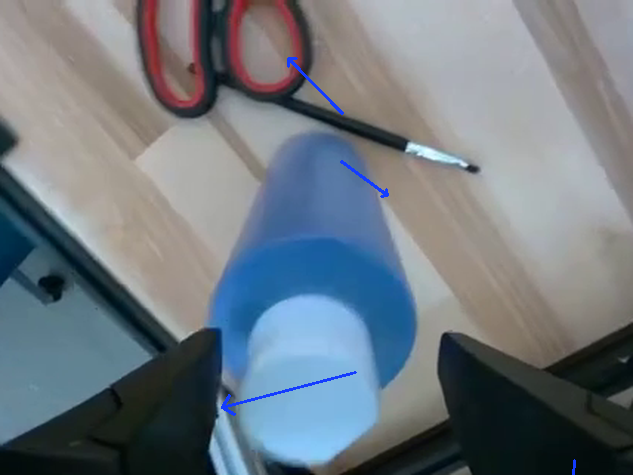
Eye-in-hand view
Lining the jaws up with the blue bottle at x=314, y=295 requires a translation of 5 mm left and 14 mm up.
